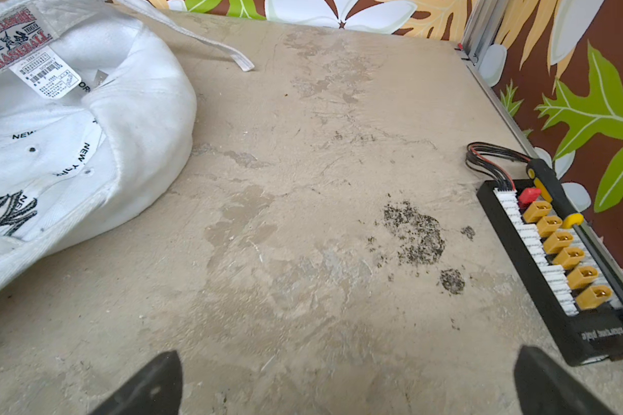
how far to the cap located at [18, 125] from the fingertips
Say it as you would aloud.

Thirty-three centimetres

